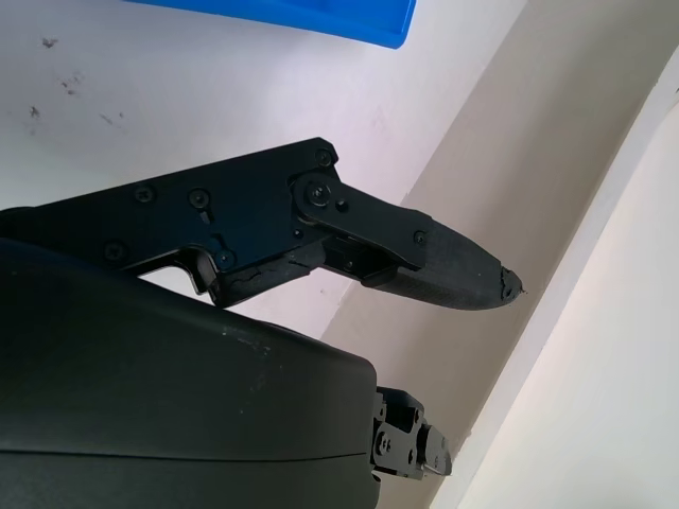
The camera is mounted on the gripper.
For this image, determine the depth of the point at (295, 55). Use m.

about 0.240 m

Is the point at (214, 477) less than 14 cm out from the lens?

yes

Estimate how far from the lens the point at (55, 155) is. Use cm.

about 16.9 cm

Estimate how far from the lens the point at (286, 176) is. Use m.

about 0.084 m

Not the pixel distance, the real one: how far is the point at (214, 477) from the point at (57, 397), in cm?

about 2.5 cm

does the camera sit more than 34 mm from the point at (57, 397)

yes

